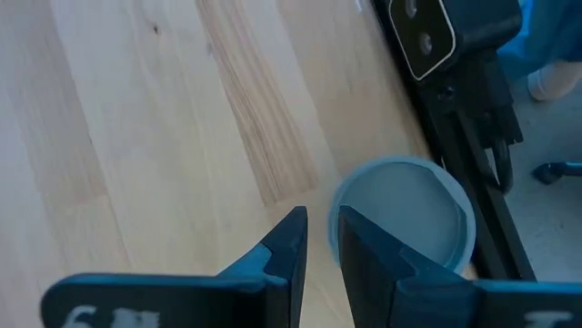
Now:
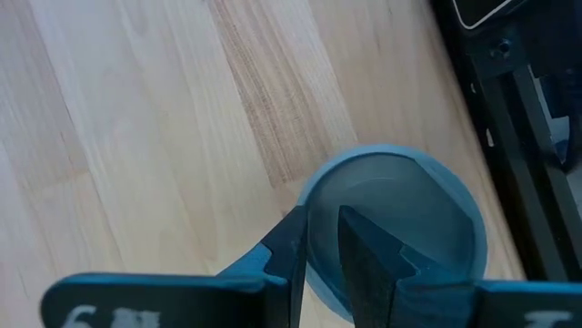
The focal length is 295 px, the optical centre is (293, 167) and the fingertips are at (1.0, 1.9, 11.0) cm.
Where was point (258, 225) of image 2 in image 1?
[252, 238]
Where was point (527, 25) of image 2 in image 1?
[460, 79]
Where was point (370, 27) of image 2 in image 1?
[344, 77]
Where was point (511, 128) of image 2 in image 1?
[458, 156]
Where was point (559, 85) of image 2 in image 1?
[482, 125]
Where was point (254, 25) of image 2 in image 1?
[250, 72]
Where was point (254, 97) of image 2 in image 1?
[250, 130]
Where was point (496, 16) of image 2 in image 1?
[435, 72]
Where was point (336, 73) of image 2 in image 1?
[318, 110]
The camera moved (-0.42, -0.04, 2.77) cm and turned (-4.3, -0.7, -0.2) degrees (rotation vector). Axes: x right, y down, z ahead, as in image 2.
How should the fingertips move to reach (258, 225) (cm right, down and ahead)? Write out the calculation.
Same point in image 1: (252, 238)
Lens distortion: small
Without the rotation = (252, 238) rotated by (4.3, 0.7, 0.2) degrees = (256, 215)
Parallax in y = 215 - 225 = -10 px
Pixels from centre = 215 - 167 = 48 px
Depth = (focal length * move down - pixels from centre * move ahead) / parallax = (295 * (-0.04) - 48 * 2.77) / (-10) = (-11.8 - 132.96) / (-10) = -144.76 / (-10) = 14.5 cm
Right of the camera = (x - centre x) * depth / focal length = (258 - 293) * 14.5 / 295 = -1.7 cm
Down from the camera = (y - centre y) * depth / focal length = (225 - 167) * 14.5 / 295 = 2.9 cm
Offset = (right, down, depth) - fingertips = (-1.7, 2.9, 14.5) - (1.0, 1.9, 11.0) = (-2.7, 1.0, 3.5) cm
Between the fingers? no
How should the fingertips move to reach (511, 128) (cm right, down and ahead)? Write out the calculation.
Same point in image 1: (458, 156)
Lens distortion: small
Without the rotation = (458, 156) rotated by (4.3, 0.7, 0.2) degrees = (464, 134)
Parallax in x = 464 - 511 = -47 px
Pixels from centre = 464 - 293 = 171 px
Depth = (focal length * move right - pixels from centre * move ahead) / parallax = (295 * (-0.42) - 171 * 2.77) / (-47) = (-123.9 - 473.67) / (-47) = -597.57 / (-47) = 12.7 cm
Right of the camera = (x - centre x) * depth / focal length = (511 - 293) * 12.7 / 295 = 9.4 cm
Down from the camera = (y - centre y) * depth / focal length = (128 - 167) * 12.7 / 295 = -1.7 cm
Offset = (right, down, depth) - fingertips = (9.4, -1.7, 12.7) - (1.0, 1.9, 11.0) = (8.4, -3.6, 1.7) cm
Between the fingers? no
